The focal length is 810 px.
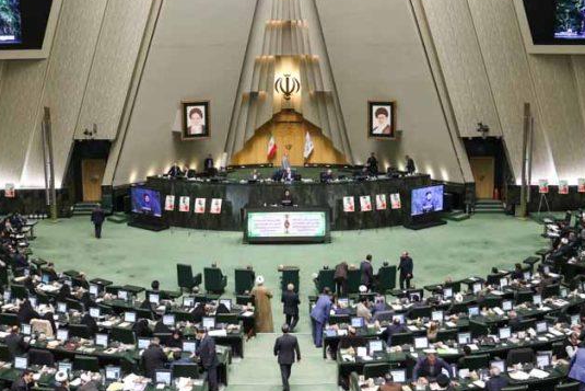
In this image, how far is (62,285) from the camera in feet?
62.3

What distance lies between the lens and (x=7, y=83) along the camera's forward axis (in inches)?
1234

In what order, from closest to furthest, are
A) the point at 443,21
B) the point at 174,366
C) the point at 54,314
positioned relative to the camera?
1. the point at 174,366
2. the point at 54,314
3. the point at 443,21

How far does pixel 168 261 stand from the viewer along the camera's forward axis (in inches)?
1000

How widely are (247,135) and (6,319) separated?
23983 millimetres

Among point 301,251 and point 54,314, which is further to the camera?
point 301,251

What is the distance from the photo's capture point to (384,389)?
12231 mm

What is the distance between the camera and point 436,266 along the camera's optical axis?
2461cm

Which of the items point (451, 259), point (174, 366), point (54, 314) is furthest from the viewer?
point (451, 259)

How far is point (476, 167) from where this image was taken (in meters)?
34.7

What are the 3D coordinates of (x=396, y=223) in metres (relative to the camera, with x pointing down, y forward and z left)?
(1.07, 30.86, -3.93)

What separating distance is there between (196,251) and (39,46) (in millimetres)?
9989

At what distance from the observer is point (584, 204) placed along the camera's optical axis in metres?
33.0

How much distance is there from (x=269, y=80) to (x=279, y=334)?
23.1 m

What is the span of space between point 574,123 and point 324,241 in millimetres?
11640

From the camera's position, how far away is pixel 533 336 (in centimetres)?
1525

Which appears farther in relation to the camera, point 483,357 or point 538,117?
point 538,117

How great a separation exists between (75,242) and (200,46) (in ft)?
31.7

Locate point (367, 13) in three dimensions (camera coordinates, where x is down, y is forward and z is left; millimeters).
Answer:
(-7254, 32424, -3010)

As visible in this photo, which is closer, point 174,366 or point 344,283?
point 174,366

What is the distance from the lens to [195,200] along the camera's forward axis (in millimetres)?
30172

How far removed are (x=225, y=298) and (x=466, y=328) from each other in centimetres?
618

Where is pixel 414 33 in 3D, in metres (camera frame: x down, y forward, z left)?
(-6.19, 31.07, -4.68)
